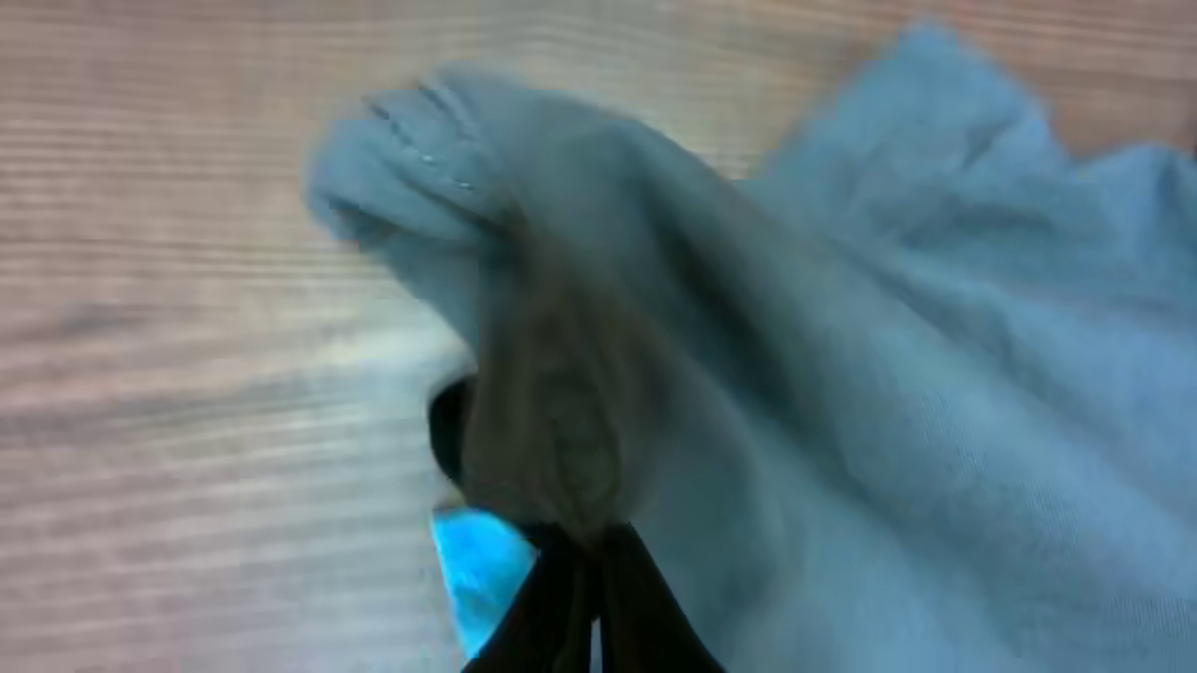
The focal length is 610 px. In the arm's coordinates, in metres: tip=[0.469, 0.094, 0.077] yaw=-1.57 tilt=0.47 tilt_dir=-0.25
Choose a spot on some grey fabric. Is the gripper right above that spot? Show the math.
Grey fabric: at (786, 374)
Where the gripper would land: (558, 462)
Gap right in the image ≈ 0.067 m
Gap up in the image ≈ 0.026 m
Image right, in the arm's axes = (cos(yaw), sin(yaw)) = (cos(-1.57), sin(-1.57)) = (0.001, -1.000)
Image up, in the arm's axes = (-sin(yaw), cos(yaw)) = (1.000, 0.001)
Move = gap right × image right + gap up × image up = 0.067 × (0.001, -1.000) + 0.026 × (1.000, 0.001) = (0.026, -0.067) m
Target = tip + move = (0.469, 0.094) + (0.026, -0.067) = (0.495, 0.027) m
Length of the move = √(0.026² + (-0.067)²) = 0.072 m
Lined up (within 0.02 m)? 0.072 ≥ 0.02, so no
